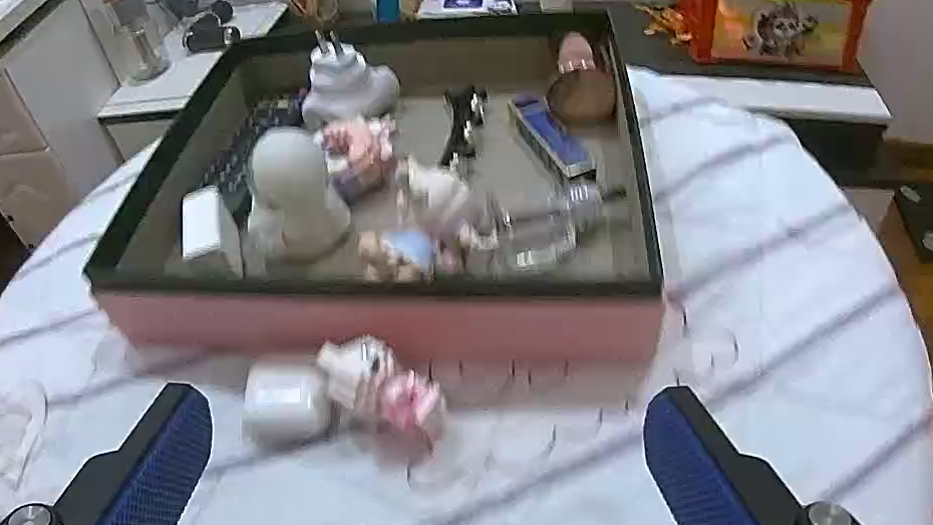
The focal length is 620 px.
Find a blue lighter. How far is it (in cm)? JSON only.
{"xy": [552, 135], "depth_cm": 36.0}
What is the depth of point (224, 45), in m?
1.16
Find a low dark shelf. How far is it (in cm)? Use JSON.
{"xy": [658, 50], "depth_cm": 100.5}
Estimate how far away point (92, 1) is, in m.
1.04
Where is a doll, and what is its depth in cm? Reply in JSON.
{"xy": [404, 256], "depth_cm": 29.0}
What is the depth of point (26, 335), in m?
0.33
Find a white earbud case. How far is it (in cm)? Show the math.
Location: (286, 402)
Opposite edges: (287, 361), (287, 445)
Size in the image = 445 - 361 = 84 px
True size ~ 3.9 cm
Depth = focal length * true size / size in the image = 620 * 3.9 / 84 = 28.8 cm
